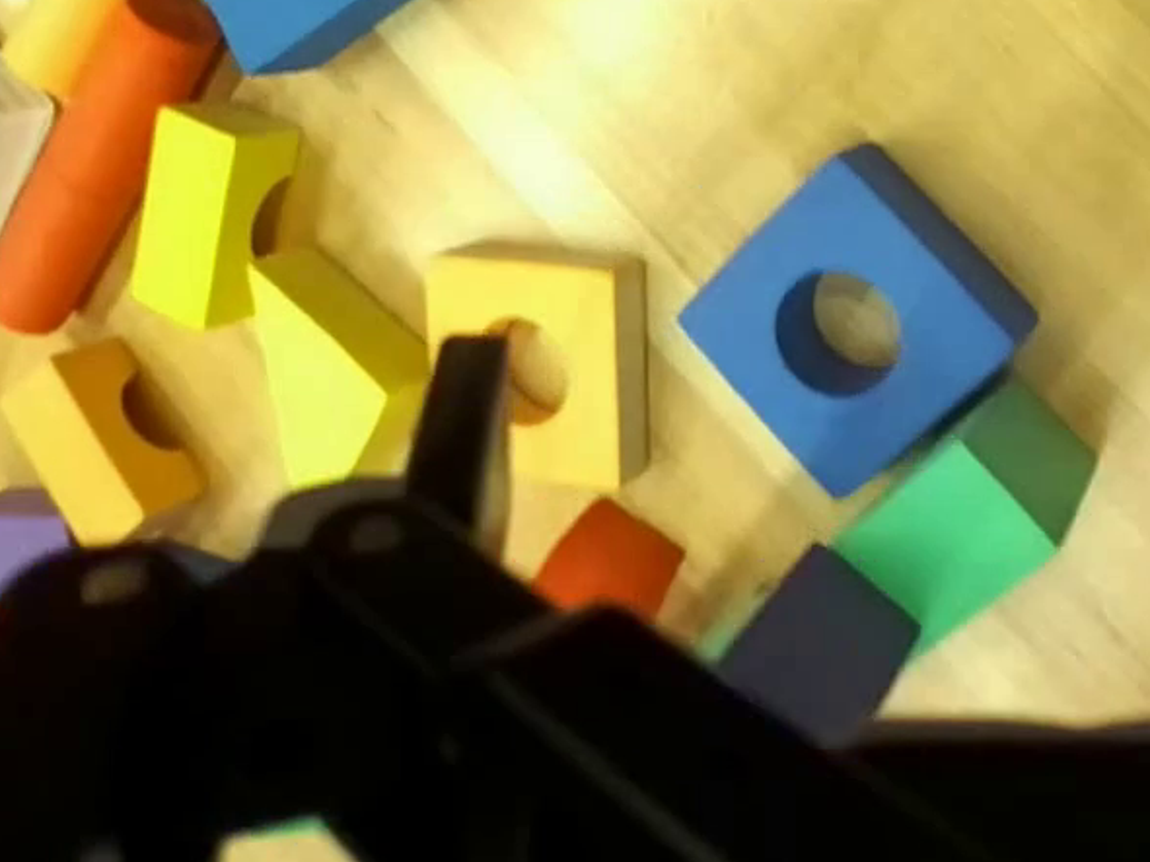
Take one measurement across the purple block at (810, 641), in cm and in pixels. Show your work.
Actual size ≈ 4.0 cm
Edges: (763, 602), (883, 701)
Size in the image = √((883 − 763)² + (701 − 602)²) = 156 px
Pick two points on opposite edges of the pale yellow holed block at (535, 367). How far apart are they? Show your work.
Actual size ≈ 8.3 cm
Edges: (535, 246), (535, 483)
Size in the image = 483 − 246 = 237 px
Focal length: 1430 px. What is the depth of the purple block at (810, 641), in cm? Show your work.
Depth = focal length × actual size ÷ size in the image = 1430 × 4.0 ÷ 156 = 36.7 cm
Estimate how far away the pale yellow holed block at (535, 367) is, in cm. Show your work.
Depth = focal length × actual size ÷ size in the image = 1430 × 8.3 ÷ 237 = 50.1 cm
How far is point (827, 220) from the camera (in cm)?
42.3
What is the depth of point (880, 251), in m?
0.42
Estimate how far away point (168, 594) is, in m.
0.10
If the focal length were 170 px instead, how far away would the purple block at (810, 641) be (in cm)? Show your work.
Depth = focal length × actual size ÷ size in the image = 170 × 4.0 ÷ 156 = 4.4 cm
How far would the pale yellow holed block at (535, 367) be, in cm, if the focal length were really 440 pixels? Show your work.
Depth = focal length × actual size ÷ size in the image = 440 × 8.3 ÷ 237 = 15.4 cm
